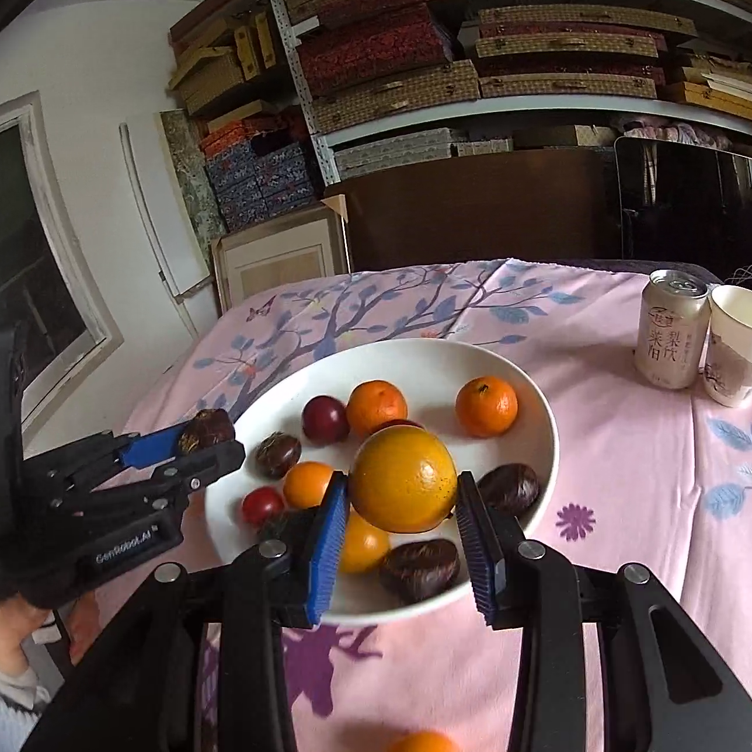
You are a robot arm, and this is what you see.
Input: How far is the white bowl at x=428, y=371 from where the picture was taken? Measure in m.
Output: 0.323m.
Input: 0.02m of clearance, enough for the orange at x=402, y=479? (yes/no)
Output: No.
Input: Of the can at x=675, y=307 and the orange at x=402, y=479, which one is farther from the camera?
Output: The can.
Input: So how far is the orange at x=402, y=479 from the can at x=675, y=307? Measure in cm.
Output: 25.1cm.
